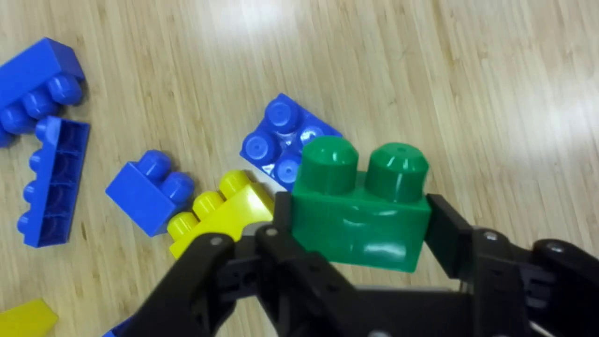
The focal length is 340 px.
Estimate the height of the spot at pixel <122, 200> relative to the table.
0.029 m.
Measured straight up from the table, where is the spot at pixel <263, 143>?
0.058 m.
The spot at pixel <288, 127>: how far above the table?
0.052 m.
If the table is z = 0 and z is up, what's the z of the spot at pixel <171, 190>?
0.029 m.
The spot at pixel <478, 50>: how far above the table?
0.000 m.
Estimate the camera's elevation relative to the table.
0.311 m.
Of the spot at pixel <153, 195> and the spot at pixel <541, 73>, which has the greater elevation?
The spot at pixel <153, 195>.
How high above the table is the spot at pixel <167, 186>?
0.029 m.
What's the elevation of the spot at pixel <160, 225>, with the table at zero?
0.028 m.
